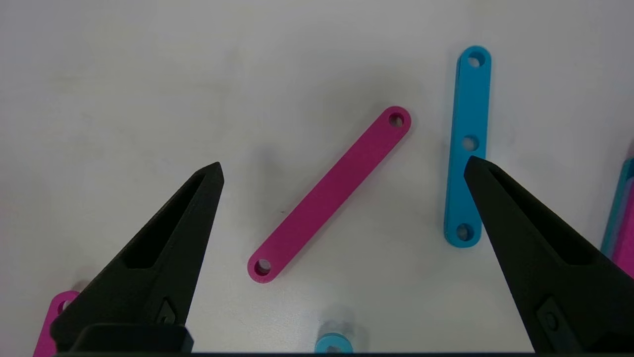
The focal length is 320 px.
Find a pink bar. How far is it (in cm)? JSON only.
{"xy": [384, 134], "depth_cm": 18.3}
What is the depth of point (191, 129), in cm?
19.5
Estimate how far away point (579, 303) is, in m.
0.070
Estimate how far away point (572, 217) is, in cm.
18.2
